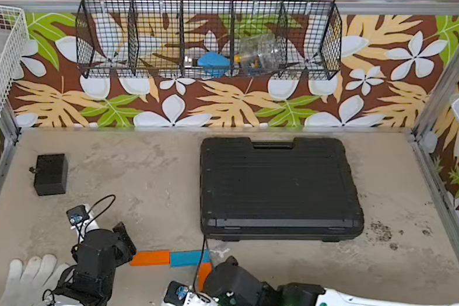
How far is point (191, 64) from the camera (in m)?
0.962
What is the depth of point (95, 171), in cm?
114.1
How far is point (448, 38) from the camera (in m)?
1.044
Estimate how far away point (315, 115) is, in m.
1.241
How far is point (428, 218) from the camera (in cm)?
105.4
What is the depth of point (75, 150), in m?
1.191
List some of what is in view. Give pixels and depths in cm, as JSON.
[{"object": "small black box", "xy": [50, 171], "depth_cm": 108.7}, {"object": "black plastic tool case", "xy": [302, 188], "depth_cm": 100.8}, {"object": "blue object in basket", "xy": [214, 63], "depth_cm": 96.4}, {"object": "white cloth glove", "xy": [25, 285], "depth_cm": 92.7}, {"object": "black wire basket", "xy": [145, 30], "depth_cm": 98.1}, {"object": "orange block", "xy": [149, 257], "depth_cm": 98.5}]
